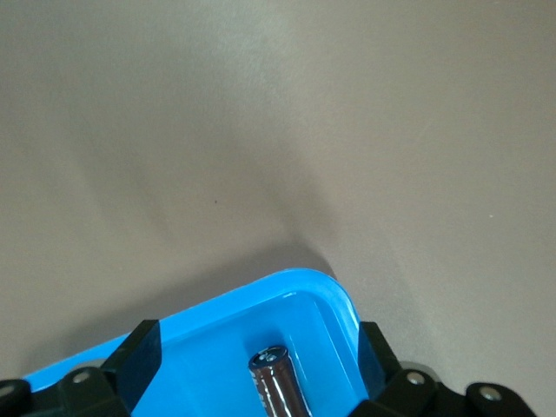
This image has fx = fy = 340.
dist the capacitor at 280,385 to the surface at 195,226? No need to be exact. Answer in a sentence.
Answer:
The straight-line distance between the capacitor at 280,385 and the surface at 195,226 is 123 millimeters.
Given 100 millimeters, is the capacitor at 280,385 nearer the camera than that? (yes/no)
Answer:
no
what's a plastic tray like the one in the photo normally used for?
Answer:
it's normally used for holding or carrying small items.
The surface at 195,226: less than 100 millimeters from camera? (yes/no)
Answer:
no
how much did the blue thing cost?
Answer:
i can't tell its price from a photo.
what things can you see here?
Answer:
a blue tray, a dark brown cylinder, black gripper fingers and a plain beige-grey surface
